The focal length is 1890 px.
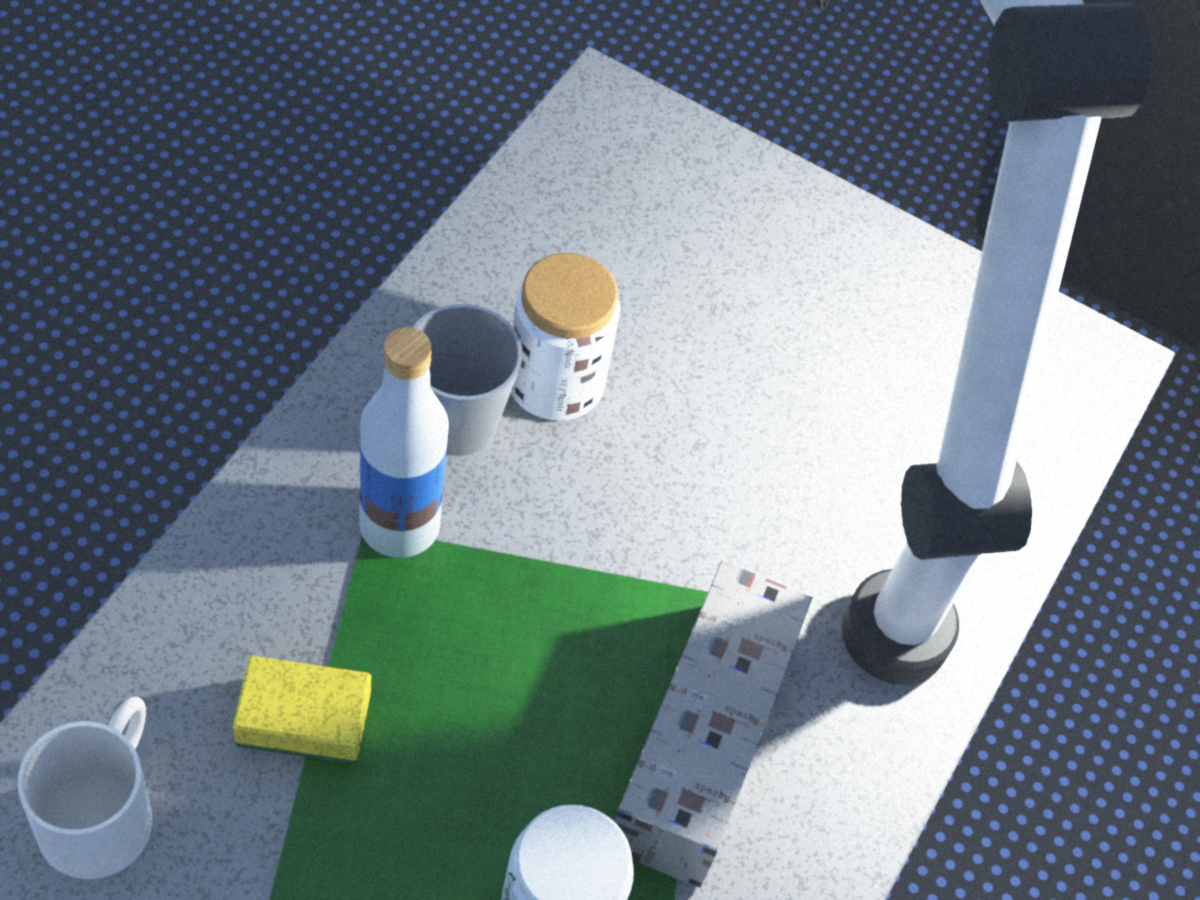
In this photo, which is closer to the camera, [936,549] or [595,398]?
[936,549]

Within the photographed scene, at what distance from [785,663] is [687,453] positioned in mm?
233

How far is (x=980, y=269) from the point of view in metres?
1.137

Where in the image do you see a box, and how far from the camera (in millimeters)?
[711,723], 1280 millimeters

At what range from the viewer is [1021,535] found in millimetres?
1236

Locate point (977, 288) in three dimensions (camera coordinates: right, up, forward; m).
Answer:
(0.228, 0.098, 1.142)

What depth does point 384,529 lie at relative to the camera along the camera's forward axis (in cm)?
136.9

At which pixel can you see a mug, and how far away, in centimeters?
(88, 793), 127.8 centimeters

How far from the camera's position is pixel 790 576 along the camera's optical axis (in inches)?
56.45

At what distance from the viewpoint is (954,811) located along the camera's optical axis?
7.051ft

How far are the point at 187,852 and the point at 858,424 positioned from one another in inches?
24.28

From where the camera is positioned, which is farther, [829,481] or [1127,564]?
[1127,564]

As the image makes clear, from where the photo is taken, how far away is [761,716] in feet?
4.221

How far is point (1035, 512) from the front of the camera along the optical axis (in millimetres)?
1490

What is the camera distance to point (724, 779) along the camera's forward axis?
1.259 m

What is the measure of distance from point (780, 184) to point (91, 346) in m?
1.065

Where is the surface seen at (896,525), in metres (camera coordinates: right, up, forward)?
(0.231, -0.059, 1.469)

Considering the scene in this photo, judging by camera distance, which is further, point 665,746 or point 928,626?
point 928,626

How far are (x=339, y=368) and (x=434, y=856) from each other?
0.407 metres
